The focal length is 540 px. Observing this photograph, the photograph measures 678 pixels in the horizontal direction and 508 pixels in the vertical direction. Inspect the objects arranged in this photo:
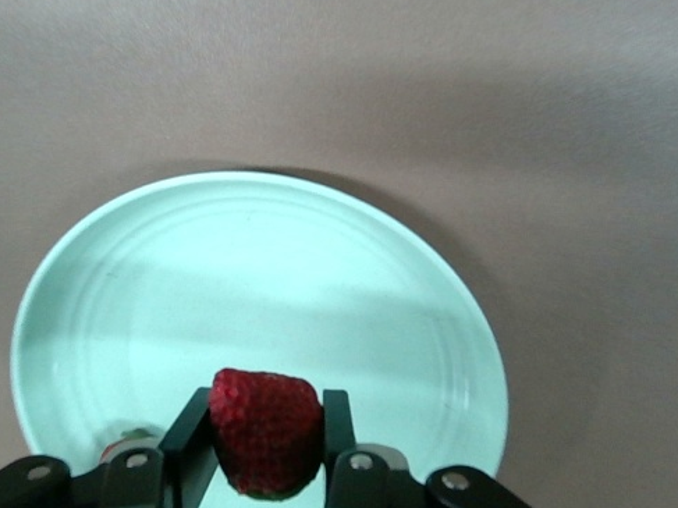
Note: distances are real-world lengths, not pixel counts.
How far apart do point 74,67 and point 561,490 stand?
0.275m

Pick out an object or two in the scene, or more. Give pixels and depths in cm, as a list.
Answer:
- plate [270,272]: 21.8 cm
- dark red strawberry [266,432]: 12.9 cm

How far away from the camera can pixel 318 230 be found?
208 millimetres

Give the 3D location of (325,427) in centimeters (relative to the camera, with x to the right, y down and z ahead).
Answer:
(-0.4, 4.4, 13.9)

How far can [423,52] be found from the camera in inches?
7.52

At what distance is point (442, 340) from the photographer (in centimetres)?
21.9

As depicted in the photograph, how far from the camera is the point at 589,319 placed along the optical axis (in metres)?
0.224

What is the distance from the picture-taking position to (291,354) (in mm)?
232

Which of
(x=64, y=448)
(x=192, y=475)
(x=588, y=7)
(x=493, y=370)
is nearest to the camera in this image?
(x=192, y=475)

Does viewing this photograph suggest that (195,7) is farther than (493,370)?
No

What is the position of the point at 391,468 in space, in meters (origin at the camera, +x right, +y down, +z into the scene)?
(0.012, 0.050, 0.127)

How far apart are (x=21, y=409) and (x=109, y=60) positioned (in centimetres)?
14.8

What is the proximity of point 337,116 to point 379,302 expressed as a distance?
0.248 ft

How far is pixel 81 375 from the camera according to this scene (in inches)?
9.13

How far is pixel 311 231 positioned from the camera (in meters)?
0.209

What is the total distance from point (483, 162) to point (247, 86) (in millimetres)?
93

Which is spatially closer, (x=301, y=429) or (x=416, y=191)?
(x=301, y=429)

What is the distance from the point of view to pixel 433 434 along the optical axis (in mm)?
236
